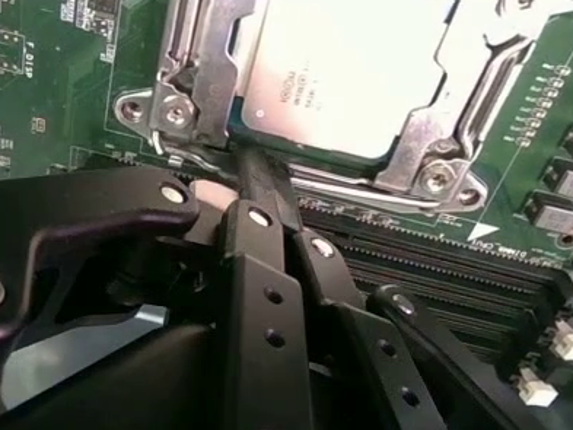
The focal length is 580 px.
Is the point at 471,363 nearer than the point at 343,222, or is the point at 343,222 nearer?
the point at 471,363

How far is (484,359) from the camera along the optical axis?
0.642 ft

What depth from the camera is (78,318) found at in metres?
0.100

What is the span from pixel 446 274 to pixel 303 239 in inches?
2.83

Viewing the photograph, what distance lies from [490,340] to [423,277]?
3.3 cm

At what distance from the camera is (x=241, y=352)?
7.6cm

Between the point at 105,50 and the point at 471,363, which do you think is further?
the point at 105,50

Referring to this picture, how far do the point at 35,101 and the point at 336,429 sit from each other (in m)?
0.120

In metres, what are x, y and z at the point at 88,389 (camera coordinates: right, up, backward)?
(-0.024, -0.021, -0.067)

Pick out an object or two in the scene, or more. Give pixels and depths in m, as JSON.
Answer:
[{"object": "cpu", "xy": [347, 44], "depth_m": 0.137}]

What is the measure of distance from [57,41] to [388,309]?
10.5 centimetres

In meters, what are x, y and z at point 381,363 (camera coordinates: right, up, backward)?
(0.014, -0.023, -0.091)

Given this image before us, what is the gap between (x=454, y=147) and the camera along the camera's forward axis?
0.156m

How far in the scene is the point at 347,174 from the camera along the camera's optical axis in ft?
0.519

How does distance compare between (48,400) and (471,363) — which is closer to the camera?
(48,400)

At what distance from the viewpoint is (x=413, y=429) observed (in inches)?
3.16

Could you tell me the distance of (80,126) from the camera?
156mm

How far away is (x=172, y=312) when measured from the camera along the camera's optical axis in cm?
10.9
